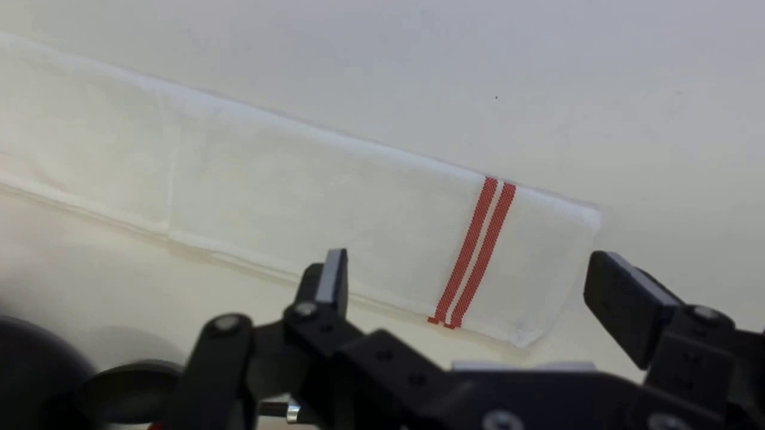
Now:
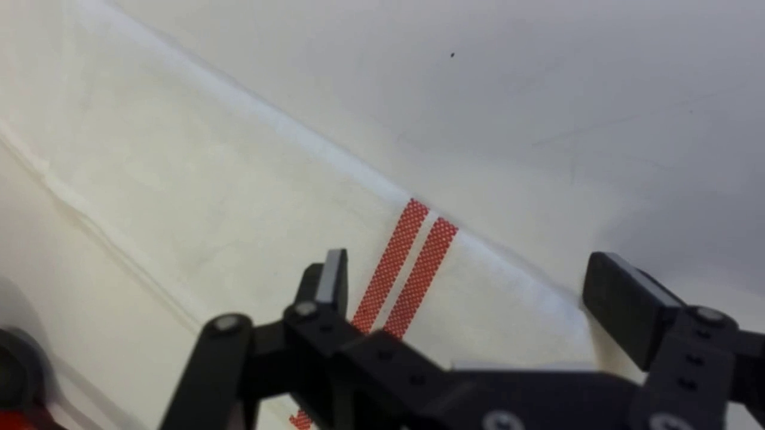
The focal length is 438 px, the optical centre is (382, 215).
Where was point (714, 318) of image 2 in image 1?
on the gripper
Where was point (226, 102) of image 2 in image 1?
[345, 148]
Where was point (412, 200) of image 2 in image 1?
[487, 178]
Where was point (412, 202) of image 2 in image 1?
[487, 179]
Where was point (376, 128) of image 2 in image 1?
[458, 145]
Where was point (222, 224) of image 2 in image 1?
[355, 224]
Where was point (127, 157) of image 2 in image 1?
[257, 201]
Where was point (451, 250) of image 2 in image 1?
[515, 199]
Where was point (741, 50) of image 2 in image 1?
[633, 83]
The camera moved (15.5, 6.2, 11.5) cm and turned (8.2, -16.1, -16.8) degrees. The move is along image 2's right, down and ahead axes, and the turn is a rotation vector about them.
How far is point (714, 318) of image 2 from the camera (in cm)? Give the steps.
Same point in image 1: it moves with the camera, so can't triangulate
Estimated depth ~ 11.3 cm
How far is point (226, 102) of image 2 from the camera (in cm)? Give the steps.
Same point in image 1: (345, 148)
Lens distortion: small
Without the rotation = (345, 148) rotated by (-8.2, 16.1, 16.8) degrees = (480, 220)
Disparity in x = 480 - 226 = 254 px
Pixels from centre = 480 - 382 = 98 px
Depth = (focal length * move right - pixels from centre * move ahead) / disparity = (438 * 15.5 - 98 * 11.5) / 254 = (6789 - 1127) / 254 = 5662 / 254 = 22.3 cm
